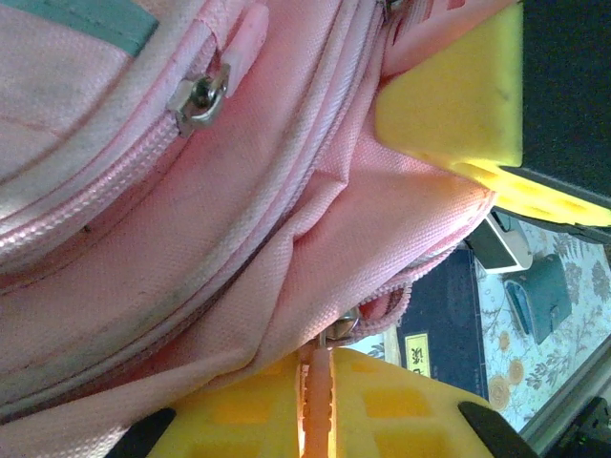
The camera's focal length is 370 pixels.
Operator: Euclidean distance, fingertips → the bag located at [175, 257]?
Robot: The bag is 4.4cm away.
